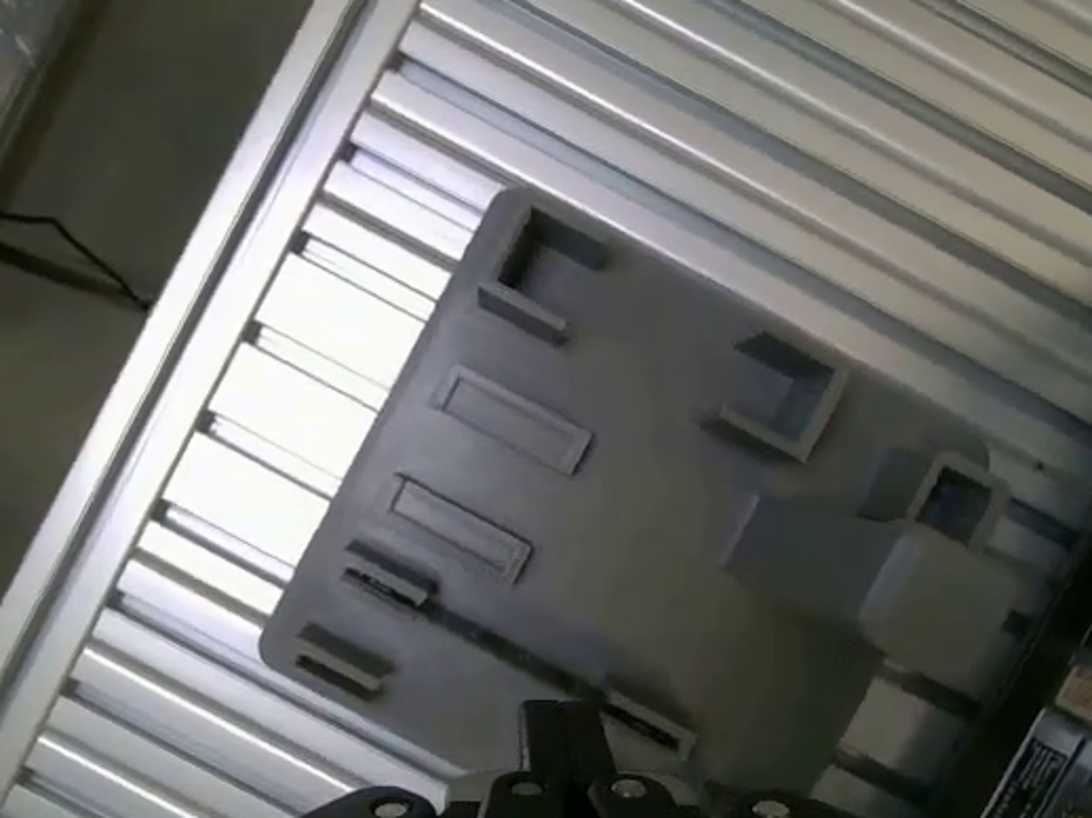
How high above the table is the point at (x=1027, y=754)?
2.0 cm
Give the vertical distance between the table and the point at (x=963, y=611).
14.7 cm
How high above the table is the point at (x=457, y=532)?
1.7 cm
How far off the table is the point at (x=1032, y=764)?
2.0 cm
